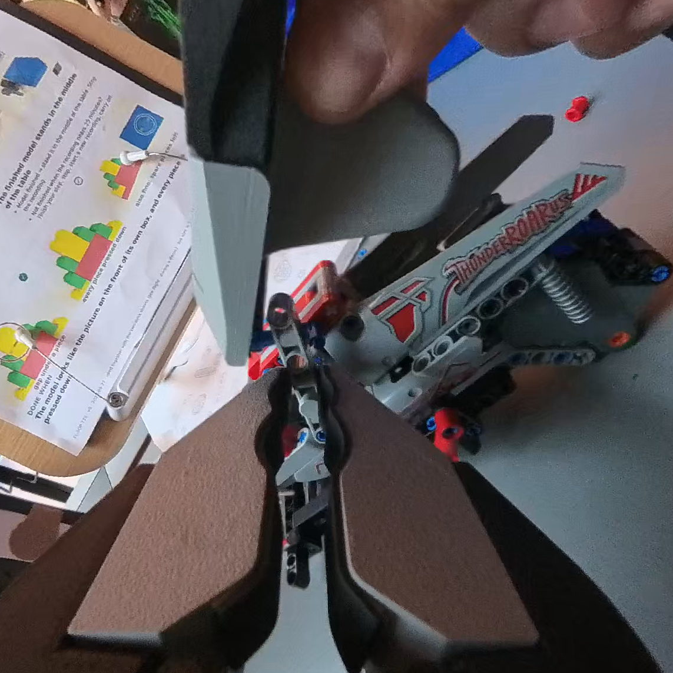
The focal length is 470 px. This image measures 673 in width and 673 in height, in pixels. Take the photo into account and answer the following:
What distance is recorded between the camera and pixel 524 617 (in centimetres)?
6.2

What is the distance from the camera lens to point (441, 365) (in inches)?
5.98

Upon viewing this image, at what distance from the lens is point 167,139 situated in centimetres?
40.3

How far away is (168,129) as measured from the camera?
40.6cm

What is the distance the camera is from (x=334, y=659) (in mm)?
180

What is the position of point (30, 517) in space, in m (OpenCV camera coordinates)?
(-0.132, 0.079, 0.185)

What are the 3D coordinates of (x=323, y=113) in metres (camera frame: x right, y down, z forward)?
(-0.003, -0.040, 0.098)

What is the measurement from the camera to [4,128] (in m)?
0.384

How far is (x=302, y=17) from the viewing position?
91 millimetres

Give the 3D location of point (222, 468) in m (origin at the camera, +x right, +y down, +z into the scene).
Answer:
(-0.023, 0.027, 0.088)

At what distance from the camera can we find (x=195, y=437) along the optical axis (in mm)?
98

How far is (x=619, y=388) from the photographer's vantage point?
16.6 cm

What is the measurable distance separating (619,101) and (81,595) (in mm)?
279
